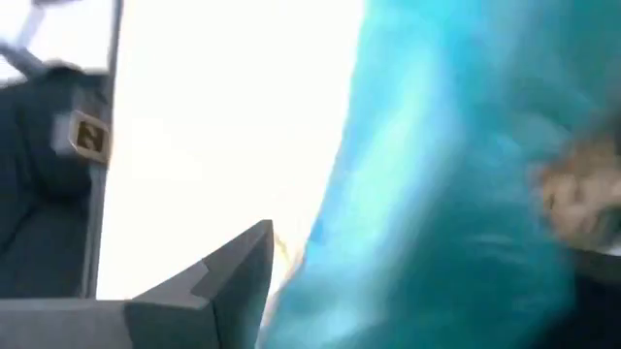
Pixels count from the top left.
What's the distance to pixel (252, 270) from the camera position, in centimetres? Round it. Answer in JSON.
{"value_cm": 8}
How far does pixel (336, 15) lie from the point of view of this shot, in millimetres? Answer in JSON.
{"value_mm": 388}
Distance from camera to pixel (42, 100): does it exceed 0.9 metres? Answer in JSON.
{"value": false}
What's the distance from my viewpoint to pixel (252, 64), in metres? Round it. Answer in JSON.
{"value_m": 0.39}
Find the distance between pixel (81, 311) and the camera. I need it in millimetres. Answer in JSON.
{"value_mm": 37}
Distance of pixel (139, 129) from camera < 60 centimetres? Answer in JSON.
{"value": true}
